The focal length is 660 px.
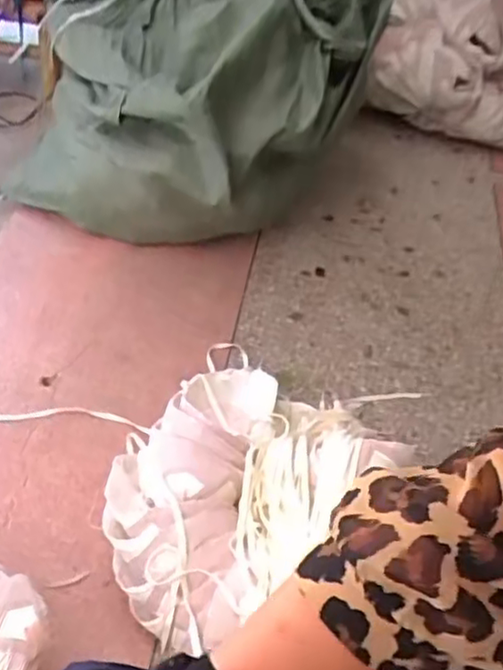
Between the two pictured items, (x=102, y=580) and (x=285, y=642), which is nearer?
(x=285, y=642)

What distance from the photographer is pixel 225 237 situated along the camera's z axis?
1.32m

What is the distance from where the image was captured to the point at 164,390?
3.593ft

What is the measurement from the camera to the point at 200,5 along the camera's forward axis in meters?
1.15

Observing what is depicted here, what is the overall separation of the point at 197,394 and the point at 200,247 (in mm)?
405

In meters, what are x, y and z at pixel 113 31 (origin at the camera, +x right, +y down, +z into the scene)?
(-0.244, -0.533, 1.183)

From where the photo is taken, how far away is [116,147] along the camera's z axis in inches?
45.61

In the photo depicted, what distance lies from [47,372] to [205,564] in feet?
1.63

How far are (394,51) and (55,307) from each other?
1210mm

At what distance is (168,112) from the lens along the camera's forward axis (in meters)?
1.05

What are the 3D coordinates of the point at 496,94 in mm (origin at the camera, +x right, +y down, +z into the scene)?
(649, -638, 1862)

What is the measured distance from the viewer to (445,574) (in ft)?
0.94

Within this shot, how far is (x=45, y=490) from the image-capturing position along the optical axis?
0.94 metres

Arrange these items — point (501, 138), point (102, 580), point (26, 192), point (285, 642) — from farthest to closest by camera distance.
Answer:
1. point (501, 138)
2. point (26, 192)
3. point (102, 580)
4. point (285, 642)

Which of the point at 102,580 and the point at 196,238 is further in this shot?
the point at 196,238

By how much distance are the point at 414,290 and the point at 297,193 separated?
316 mm

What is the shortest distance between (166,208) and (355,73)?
42.2 centimetres

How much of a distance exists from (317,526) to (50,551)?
1.249 feet

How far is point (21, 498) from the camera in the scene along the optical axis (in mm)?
927

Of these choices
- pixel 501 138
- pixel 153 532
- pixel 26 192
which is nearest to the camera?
pixel 153 532

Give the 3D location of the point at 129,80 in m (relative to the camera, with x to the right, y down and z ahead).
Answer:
(-0.201, -0.417, 1.100)

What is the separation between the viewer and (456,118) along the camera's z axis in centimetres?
183.4

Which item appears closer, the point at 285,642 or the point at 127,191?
the point at 285,642
